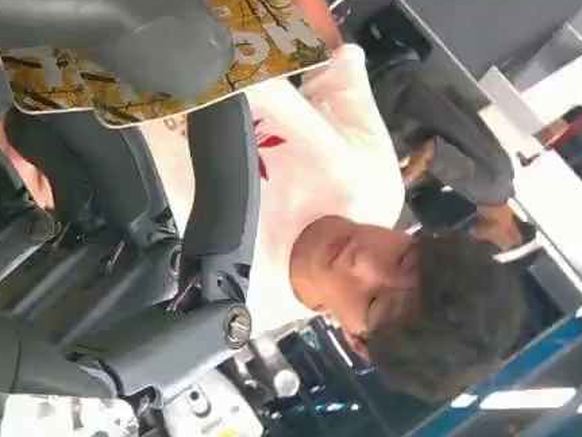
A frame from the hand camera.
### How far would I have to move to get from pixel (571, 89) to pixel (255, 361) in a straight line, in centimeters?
454.6 cm

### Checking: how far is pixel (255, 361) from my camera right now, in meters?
2.052 m

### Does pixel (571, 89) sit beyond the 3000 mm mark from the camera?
Yes

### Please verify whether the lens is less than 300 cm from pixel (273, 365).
Yes

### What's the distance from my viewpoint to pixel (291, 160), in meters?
0.913 m

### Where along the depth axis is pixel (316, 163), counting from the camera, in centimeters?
91.4 cm

